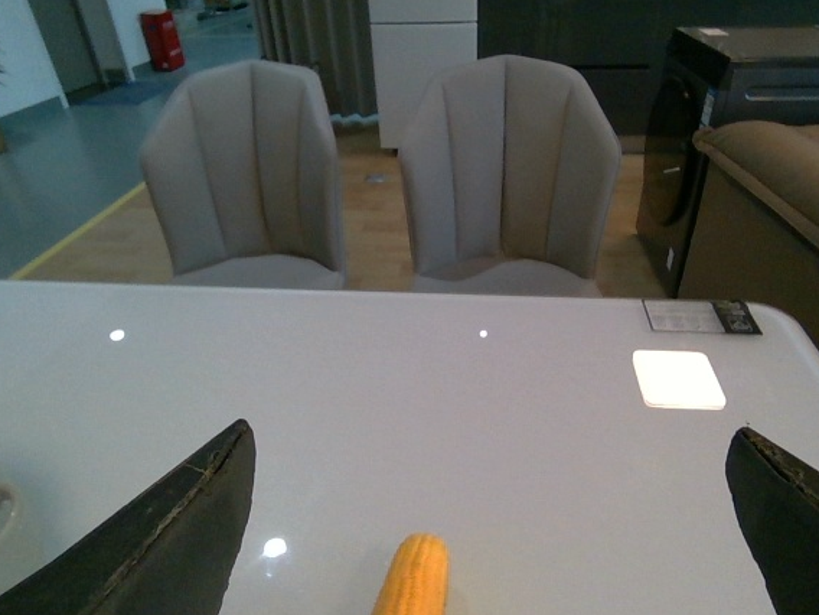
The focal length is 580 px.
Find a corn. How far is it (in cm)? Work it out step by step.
Pixel: (410, 604)
Opposite edges: (381, 591), (446, 606)
Size in the image = √((446 − 381)² + (606 − 591)²) = 67 px
Actual size ≈ 4.4 cm
Distance from the camera = focal length × actual size / size in the image = 580 × 4.4 / 67 = 38.1 cm
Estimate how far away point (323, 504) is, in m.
0.51
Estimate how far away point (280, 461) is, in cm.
55.4
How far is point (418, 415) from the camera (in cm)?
61.0
